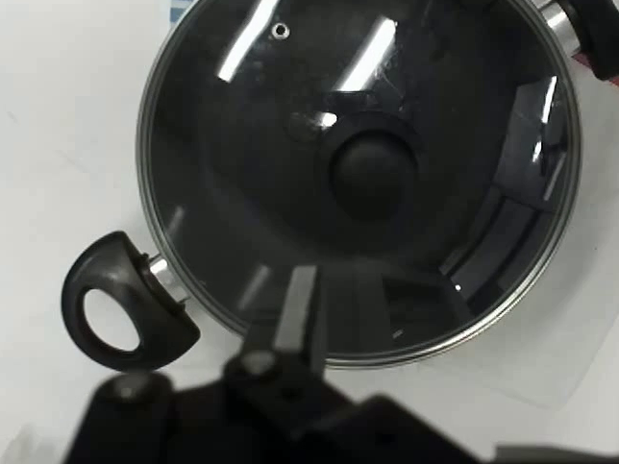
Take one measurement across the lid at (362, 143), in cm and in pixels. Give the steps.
Actual size: about 24.5 cm
Endpoints: (154, 70), (565, 216)
Apparent size = sqrt((565 - 154)^2 + (216 - 70)^2) = 436 px
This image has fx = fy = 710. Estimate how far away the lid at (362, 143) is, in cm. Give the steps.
Depth = focal length * actual size / apparent size = 710 * 24.5 / 436 = 39.9 cm
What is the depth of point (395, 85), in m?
0.401
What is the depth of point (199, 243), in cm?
40.6
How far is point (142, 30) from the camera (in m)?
0.483
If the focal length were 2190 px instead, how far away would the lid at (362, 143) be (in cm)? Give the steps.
Depth = focal length * actual size / apparent size = 2190 * 24.5 / 436 = 123.1 cm
